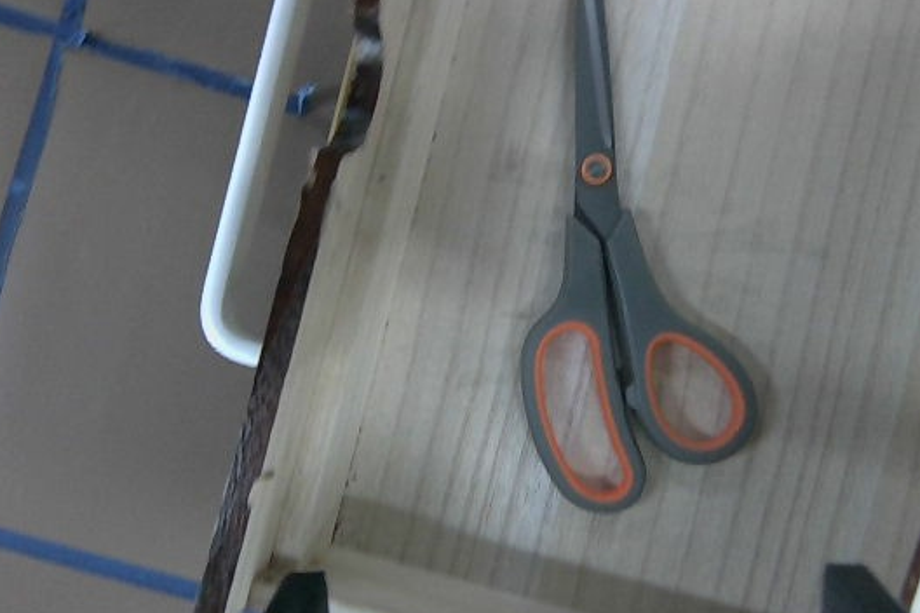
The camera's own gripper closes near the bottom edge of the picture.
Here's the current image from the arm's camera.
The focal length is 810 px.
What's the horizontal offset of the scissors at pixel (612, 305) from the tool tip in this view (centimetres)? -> Lining my fingers up with the scissors at pixel (612, 305) takes a sideways move of 2.4 cm to the right.
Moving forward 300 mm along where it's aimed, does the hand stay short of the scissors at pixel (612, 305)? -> Nope.
